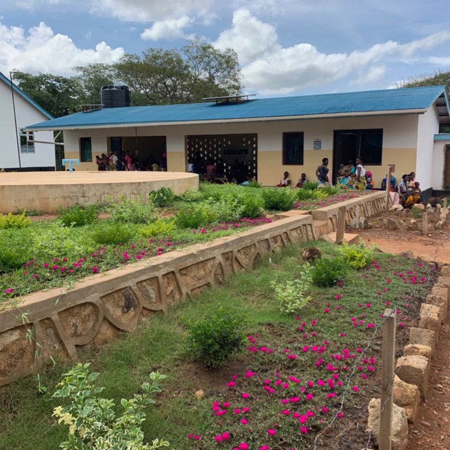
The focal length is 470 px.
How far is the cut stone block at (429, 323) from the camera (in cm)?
431.2
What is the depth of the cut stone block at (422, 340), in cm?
388.9
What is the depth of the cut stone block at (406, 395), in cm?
302.9
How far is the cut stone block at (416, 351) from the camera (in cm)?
363.1
